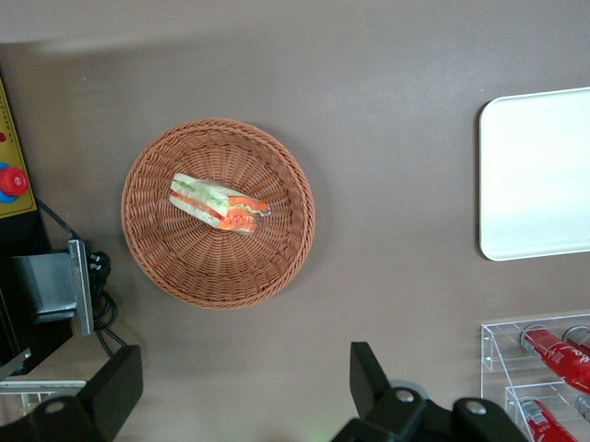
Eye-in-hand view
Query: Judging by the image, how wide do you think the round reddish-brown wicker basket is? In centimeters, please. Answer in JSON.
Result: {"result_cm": 28.9}
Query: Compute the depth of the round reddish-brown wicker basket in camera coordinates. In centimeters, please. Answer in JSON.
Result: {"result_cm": 59.8}
